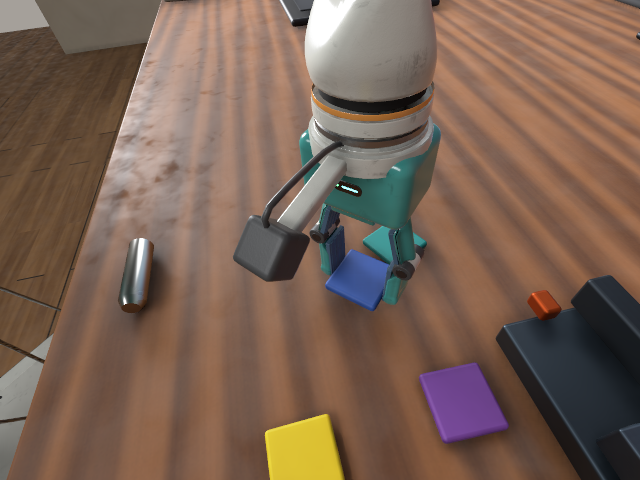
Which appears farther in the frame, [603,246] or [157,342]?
[603,246]

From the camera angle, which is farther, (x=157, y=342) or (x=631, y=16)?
(x=631, y=16)

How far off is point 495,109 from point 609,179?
19.1cm

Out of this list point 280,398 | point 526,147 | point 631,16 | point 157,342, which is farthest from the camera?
point 631,16

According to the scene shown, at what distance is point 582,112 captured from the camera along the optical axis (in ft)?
1.670

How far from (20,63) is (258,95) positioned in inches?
146.03

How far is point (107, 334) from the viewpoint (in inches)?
12.45

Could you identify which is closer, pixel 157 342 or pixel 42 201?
pixel 157 342

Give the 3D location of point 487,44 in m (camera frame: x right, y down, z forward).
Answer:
(0.336, -0.392, 0.698)

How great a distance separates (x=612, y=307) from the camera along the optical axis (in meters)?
0.242

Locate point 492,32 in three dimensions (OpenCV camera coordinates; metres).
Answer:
(0.366, -0.440, 0.738)

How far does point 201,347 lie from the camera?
0.301 metres

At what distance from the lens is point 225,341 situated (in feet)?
0.997

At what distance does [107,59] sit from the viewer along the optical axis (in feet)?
9.707

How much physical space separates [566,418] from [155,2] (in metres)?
3.833

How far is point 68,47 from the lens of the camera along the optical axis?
3078 mm

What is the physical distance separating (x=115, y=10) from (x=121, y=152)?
3374 millimetres

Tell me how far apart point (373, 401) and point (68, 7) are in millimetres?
3944

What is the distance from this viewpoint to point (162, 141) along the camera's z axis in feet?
1.748

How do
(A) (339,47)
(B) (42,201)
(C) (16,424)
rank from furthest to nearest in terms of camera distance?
(B) (42,201), (C) (16,424), (A) (339,47)

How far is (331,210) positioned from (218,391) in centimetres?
16.8

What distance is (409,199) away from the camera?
0.191 meters

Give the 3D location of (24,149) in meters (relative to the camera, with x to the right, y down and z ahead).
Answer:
(-1.744, -0.534, 2.056)
